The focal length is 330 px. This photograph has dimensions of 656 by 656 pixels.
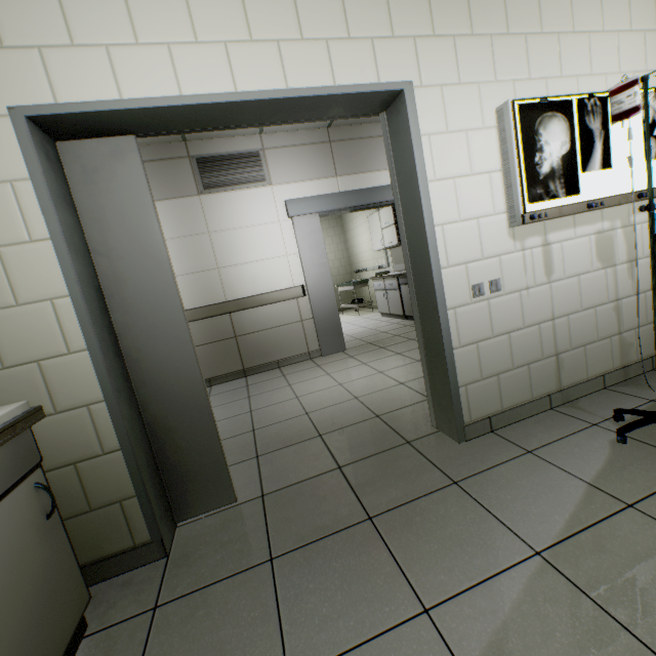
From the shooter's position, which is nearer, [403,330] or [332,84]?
[332,84]

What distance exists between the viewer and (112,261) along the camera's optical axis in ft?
5.53

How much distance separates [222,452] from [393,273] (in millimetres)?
5927

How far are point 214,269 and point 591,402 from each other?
14.3ft

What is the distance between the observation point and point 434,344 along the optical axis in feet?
6.88

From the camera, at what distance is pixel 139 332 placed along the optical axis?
1.75 metres

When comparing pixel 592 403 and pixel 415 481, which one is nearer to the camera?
pixel 415 481

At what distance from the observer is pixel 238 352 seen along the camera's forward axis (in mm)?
4801

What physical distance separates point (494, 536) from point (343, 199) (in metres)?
4.49

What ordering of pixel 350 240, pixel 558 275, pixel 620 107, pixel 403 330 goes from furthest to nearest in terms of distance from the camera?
pixel 350 240, pixel 403 330, pixel 558 275, pixel 620 107

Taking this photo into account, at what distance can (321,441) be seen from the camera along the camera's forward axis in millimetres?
2496

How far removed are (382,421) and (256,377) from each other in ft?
8.34

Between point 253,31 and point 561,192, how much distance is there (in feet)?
6.32

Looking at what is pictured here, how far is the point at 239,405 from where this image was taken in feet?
12.1

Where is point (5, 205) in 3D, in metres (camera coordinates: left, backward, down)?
(1.34, -1.36, -0.51)

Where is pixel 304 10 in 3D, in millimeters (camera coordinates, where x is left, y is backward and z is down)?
(113, -1604, -1552)

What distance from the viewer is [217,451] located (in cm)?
192

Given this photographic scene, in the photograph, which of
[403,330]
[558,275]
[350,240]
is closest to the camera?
[558,275]

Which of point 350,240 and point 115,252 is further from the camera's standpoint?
point 350,240

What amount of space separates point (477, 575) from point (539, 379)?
145cm

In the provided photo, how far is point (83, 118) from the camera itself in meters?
1.44

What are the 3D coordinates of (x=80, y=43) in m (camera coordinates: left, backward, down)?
(1.04, -1.38, -1.19)

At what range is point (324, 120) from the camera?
199 cm
